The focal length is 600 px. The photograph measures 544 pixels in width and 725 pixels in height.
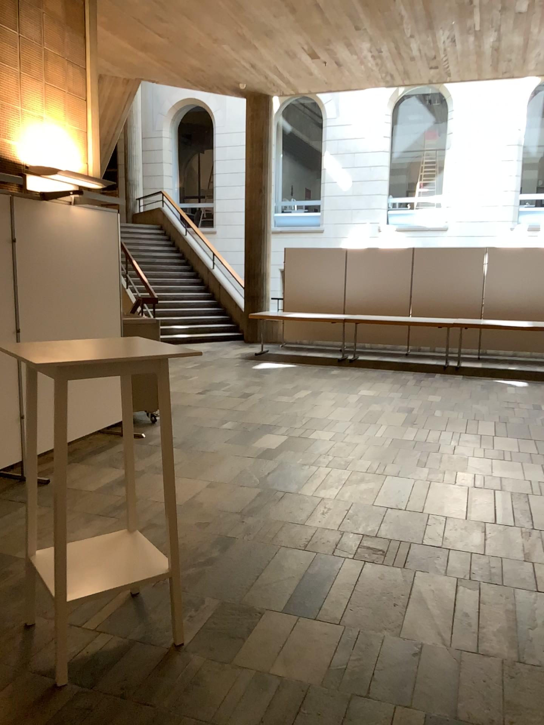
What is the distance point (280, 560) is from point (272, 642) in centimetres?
71

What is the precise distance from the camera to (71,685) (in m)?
2.16

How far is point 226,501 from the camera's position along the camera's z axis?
3.88 m

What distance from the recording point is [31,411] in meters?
2.92

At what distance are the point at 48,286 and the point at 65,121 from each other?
1461mm

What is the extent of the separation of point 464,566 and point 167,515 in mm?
1555

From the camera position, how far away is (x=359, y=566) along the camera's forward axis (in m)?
3.07

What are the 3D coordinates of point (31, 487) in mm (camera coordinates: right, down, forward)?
(-1026, 568, 2586)

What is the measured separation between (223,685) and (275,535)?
4.20 ft

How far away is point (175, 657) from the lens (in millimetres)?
2314

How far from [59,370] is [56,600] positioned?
0.83 m

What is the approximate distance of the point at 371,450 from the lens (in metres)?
4.92

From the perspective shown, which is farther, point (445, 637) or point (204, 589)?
point (204, 589)

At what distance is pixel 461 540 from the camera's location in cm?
336

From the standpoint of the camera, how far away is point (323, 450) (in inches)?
192

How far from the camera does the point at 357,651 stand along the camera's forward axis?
2.37 m

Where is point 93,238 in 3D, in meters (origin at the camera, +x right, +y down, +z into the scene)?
(-1.43, -0.94, 4.86)

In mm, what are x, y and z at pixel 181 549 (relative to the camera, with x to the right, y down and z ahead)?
(-478, 1041, 3225)

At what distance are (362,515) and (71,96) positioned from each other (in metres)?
3.94
